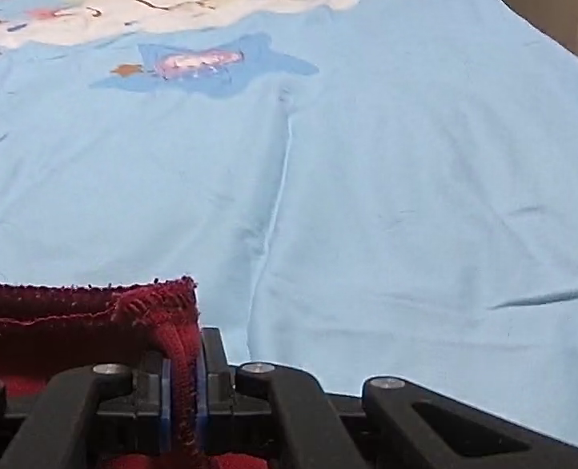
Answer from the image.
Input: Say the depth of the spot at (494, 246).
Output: 380 millimetres
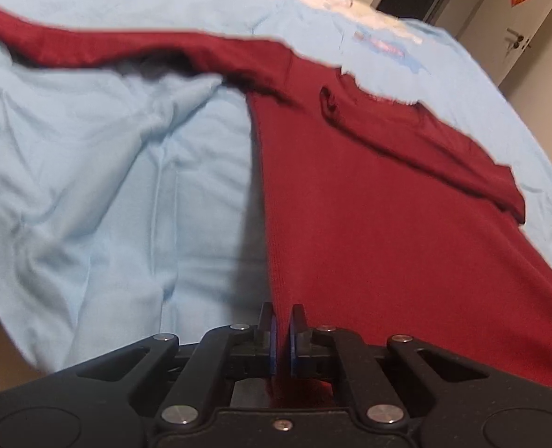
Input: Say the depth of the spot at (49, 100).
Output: 238 millimetres
